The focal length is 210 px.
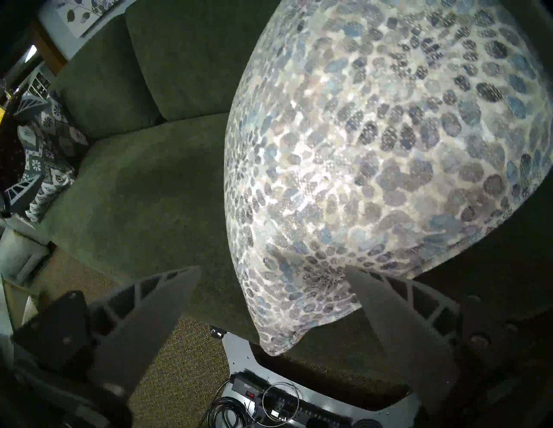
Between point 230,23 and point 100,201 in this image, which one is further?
point 100,201

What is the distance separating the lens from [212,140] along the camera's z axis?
57.4cm

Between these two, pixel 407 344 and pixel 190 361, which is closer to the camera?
pixel 407 344

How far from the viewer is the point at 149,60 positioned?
59.8cm

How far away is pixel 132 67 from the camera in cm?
64.7

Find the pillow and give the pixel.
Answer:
(374, 149)

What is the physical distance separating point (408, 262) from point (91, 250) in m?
0.723

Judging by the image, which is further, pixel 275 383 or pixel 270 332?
pixel 275 383

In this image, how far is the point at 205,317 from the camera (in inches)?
14.58

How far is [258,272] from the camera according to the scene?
0.571ft

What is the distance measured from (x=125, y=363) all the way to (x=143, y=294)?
0.081 ft

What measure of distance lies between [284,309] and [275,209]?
0.089m

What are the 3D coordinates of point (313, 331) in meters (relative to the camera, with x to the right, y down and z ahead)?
(0.058, 0.167, 0.283)

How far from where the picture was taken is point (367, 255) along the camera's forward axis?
12.7cm

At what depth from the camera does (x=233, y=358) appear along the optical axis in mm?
678

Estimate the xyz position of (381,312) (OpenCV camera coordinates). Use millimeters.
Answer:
(44, 40, 79)

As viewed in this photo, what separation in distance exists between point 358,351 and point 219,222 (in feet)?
1.030

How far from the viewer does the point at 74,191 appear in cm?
74.5
